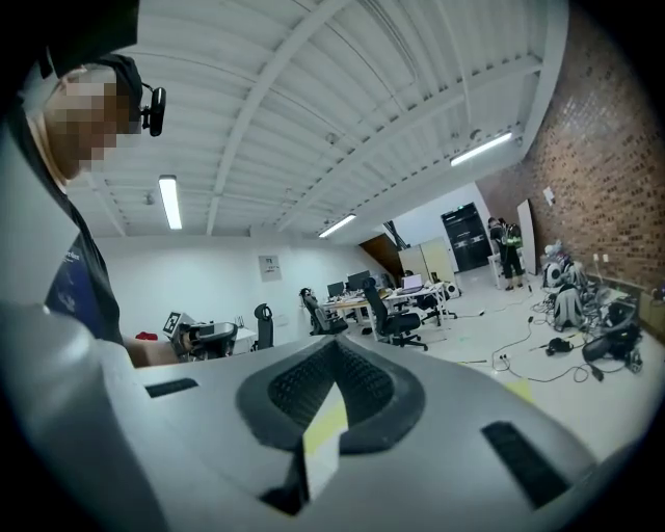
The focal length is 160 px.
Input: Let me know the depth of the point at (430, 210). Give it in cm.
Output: 706.2 cm
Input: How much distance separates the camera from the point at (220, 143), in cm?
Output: 132.1 cm
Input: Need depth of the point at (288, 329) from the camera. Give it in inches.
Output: 130.5 in
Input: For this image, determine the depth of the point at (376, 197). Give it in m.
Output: 3.557 m
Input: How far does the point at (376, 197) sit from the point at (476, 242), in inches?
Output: 250.5 in
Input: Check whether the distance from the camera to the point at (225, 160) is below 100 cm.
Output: no
